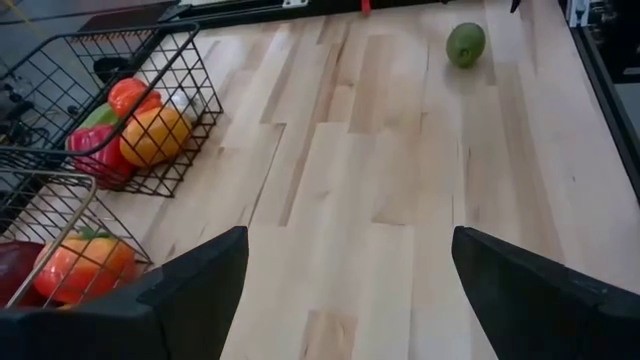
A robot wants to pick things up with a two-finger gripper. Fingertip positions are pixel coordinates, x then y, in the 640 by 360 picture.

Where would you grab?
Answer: [[435, 46], [499, 55]]

